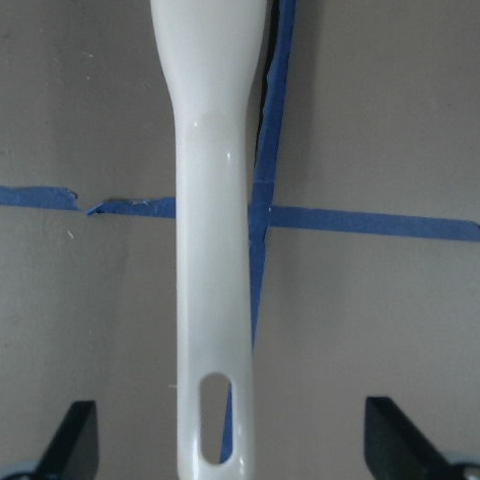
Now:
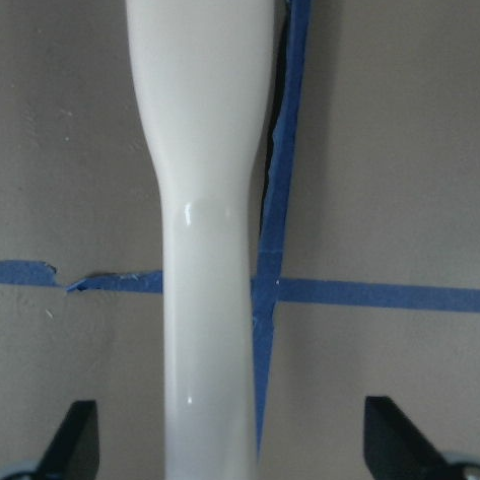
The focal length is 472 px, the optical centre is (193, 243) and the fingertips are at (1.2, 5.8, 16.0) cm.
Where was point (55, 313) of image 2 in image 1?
[76, 234]
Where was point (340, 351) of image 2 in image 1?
[323, 273]
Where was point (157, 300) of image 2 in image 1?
[165, 223]
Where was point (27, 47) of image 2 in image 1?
out of view
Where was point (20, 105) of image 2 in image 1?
[48, 47]
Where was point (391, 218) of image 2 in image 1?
[368, 153]
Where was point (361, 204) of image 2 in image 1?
[343, 140]
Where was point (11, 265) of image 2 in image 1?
[38, 191]
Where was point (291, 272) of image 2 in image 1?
[281, 201]
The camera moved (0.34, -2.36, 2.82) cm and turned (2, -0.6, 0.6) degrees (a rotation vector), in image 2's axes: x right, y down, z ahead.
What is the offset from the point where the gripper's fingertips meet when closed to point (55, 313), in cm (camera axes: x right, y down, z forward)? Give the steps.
Match in image 1: (76, 234)
Lens distortion: small
Without the rotation = (76, 234) rotated by (-2, 0.6, -0.6) degrees = (81, 252)
Shift in y = 252 − 313 = -61 px
Pixels from centre = 252 − 243 = 9 px
Depth = (focal length × move down − pixels from centre × move ahead) / shift = (472 × (-2.36) − 9 × 2.82) / (-61) = (-1113.92 − 25.38) / (-61) = -1139.3 / (-61) = 18.7 cm
Right of the camera = (x − centre x) × depth / focal length = (55 − 193) × 18.7 / 472 = -5.5 cm
Down from the camera = (y − centre y) × depth / focal length = (313 − 243) × 18.7 / 472 = 2.8 cm
From the fingertips = (right, down, depth) − fingertips = (-5.5, 2.8, 18.7) − (1.2, 5.8, 16.0) = (-6.7, -3.0, 2.7) cm
Between the fingers? no
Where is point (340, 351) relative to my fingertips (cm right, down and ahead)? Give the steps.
Match in image 1: (323, 273)
Lens distortion: small
Without the rotation = (323, 273) rotated by (-2, 0.6, -0.6) degrees = (329, 288)
Shift in y = 288 − 351 = -63 px
Pixels from centre = 288 − 243 = 45 px
Depth = (focal length × move down − pixels from centre × move ahead) / shift = (472 × (-2.36) − 45 × 2.82) / (-63) = (-1113.92 − 126.9) / (-63) = -1240.82 / (-63) = 19.7 cm
Right of the camera = (x − centre x) × depth / focal length = (340 − 193) × 19.7 / 472 = 6.1 cm
Down from the camera = (y − centre y) × depth / focal length = (351 − 243) × 19.7 / 472 = 4.5 cm
From the fingertips = (right, down, depth) − fingertips = (6.1, 4.5, 19.7) − (1.2, 5.8, 16.0) = (4.9, -1.3, 3.7) cm
Between the fingers? no
